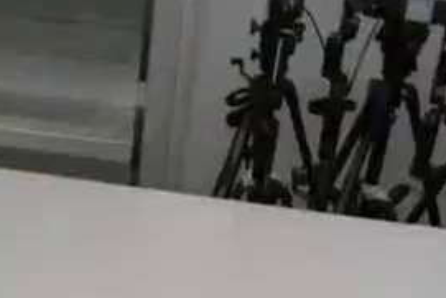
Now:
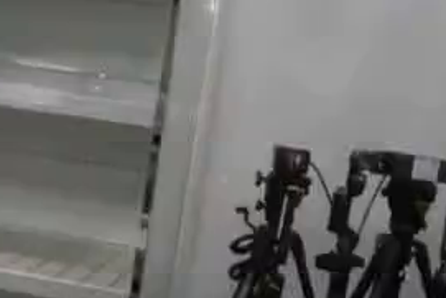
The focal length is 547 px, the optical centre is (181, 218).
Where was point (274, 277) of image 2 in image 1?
[269, 122]
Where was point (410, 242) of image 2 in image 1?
[401, 85]
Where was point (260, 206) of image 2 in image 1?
[255, 56]
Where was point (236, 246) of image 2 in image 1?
[232, 98]
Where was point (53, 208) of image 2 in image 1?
[48, 71]
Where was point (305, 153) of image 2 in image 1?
out of view
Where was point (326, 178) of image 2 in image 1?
[320, 24]
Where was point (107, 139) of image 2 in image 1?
out of view
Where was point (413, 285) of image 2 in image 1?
[403, 127]
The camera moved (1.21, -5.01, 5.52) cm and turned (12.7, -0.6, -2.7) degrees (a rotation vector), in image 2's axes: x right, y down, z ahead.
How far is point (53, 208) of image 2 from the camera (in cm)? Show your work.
In image 1: (48, 71)
Lens distortion: small
Without the rotation = (48, 71) rotated by (-12.7, 0.6, 2.7) degrees = (63, 190)
Shift in y = 190 − 208 = -18 px
Pixels from centre = 190 − 218 = -28 px
Depth = (focal length × move down − pixels from centre × move ahead) ÷ shift = (547 × (-5.01) − (-28) × 5.52) ÷ (-18) = (-2740.47 − (-154.56)) ÷ (-18) = -2585.91 ÷ (-18) = 143.7 cm
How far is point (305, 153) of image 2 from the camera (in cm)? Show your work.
In image 1: out of view, so can't triangulate
Depth ≈ 103.0 cm
